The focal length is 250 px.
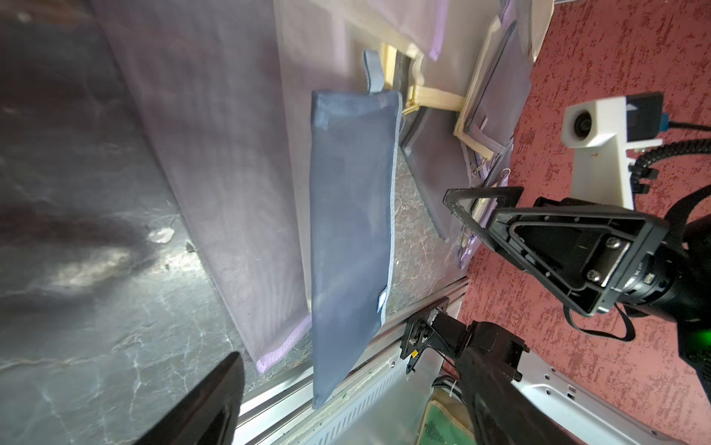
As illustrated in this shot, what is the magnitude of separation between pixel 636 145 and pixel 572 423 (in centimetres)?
34.3

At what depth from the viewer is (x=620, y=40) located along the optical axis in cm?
57.2

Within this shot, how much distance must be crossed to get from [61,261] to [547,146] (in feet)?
2.775

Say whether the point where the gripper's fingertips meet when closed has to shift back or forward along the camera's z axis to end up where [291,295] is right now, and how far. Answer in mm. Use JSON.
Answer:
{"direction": "forward", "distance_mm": 90}

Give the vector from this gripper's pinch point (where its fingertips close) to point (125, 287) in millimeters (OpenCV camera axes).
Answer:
(-98, -24, 12)

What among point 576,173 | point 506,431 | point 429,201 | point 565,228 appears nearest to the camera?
point 506,431

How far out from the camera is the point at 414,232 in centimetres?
33.4

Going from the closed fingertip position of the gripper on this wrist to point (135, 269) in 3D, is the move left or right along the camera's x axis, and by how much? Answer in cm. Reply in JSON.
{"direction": "left", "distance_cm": 9.5}

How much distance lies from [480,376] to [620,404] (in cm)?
79.0

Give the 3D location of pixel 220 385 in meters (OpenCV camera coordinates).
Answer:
(-0.041, 0.048, 0.078)

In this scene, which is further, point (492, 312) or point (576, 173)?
point (492, 312)

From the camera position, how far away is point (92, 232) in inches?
3.73

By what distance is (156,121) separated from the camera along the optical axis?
10.0cm

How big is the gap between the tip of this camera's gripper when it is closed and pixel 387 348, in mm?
307

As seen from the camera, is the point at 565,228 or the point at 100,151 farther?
the point at 565,228

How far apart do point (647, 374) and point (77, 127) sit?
901 mm

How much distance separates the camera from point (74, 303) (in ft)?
0.315

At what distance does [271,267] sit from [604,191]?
0.834ft

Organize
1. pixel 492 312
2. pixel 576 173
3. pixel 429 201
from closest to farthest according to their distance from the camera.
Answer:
1. pixel 576 173
2. pixel 429 201
3. pixel 492 312

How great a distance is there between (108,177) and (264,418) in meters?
0.197

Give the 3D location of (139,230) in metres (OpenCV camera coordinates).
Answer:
(-0.090, 0.004, 0.105)

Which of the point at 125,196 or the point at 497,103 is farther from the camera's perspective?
the point at 497,103

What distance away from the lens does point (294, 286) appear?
18.4cm

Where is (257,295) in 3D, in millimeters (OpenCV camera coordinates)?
(-62, 45, 161)

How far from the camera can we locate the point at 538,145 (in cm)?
65.5

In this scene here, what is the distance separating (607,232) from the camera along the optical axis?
0.148 m

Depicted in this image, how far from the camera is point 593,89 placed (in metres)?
0.596
